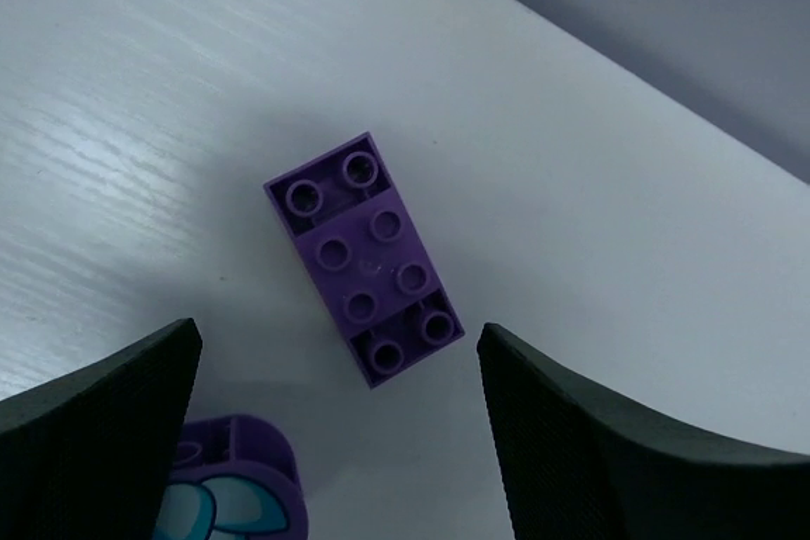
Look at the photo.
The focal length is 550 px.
Prompt: How far must the arm move sideways so the gripper is aligned with the purple two-by-four lego? Tell me briefly.
Response: My estimate is 0.8 centimeters right.

Prompt: how far forward must the claw go to be level with the purple two-by-four lego
Tell me briefly.
Response: About 1.1 centimeters, forward only.

